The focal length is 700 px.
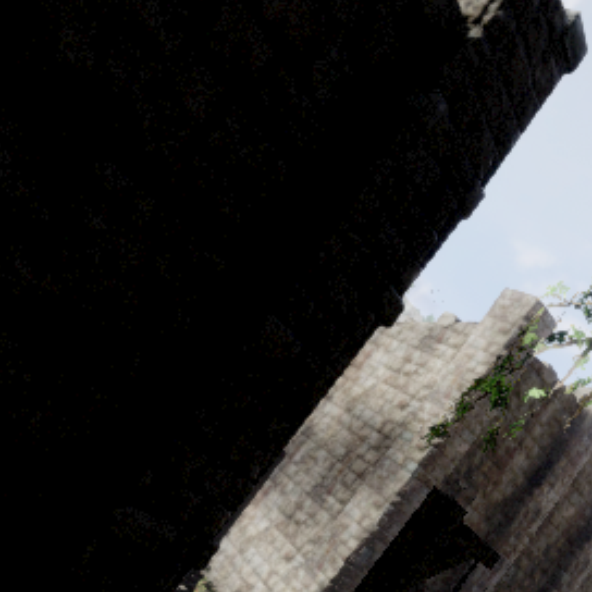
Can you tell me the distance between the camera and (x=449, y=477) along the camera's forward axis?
19.7 meters

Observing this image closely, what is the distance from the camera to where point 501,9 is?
6.41 metres

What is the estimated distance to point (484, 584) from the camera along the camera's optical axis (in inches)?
827

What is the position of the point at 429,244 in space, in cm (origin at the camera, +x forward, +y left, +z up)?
(688, -130, 43)

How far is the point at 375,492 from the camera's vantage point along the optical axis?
18831 millimetres

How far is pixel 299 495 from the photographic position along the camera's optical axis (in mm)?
21237

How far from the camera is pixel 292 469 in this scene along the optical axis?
73.0 feet

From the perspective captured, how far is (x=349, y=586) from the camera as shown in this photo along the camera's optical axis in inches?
717

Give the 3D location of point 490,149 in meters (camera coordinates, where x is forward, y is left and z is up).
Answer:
(6.97, -1.87, 1.33)

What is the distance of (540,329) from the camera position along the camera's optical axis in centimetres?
1963

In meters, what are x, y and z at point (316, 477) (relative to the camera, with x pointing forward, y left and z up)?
(21.22, -0.65, -5.80)

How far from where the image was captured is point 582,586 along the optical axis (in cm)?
2451
